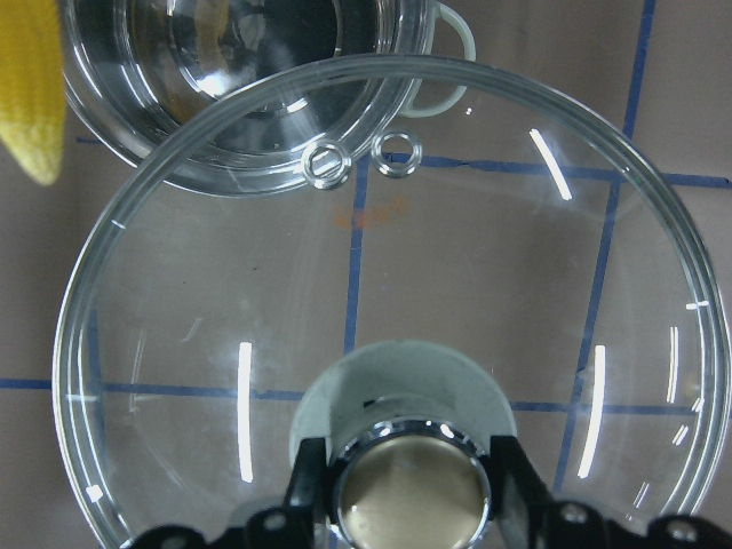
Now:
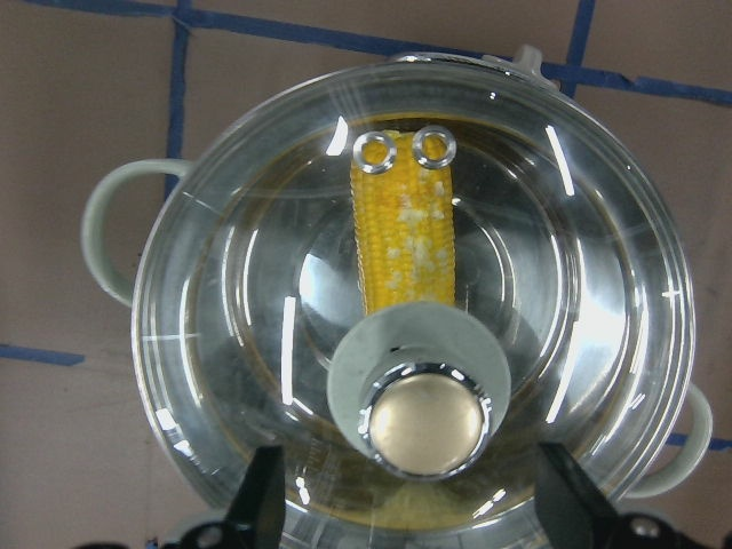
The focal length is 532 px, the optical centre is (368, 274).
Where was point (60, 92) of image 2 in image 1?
out of view
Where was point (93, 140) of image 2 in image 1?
out of view
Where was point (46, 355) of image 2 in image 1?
out of view
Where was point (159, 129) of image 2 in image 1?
out of view
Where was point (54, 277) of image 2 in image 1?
out of view
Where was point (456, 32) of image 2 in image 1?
out of view
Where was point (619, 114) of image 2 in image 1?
out of view
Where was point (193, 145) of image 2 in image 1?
out of view
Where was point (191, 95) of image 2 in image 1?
out of view
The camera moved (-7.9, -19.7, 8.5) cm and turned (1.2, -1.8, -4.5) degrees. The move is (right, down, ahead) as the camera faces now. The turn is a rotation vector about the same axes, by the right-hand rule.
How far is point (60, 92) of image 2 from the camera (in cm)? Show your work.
Match in image 1: out of view, so can't triangulate
Depth by eye ~ 34.1 cm
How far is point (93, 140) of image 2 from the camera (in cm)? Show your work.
Match in image 1: out of view, so can't triangulate
Depth by eye ~ 34.8 cm
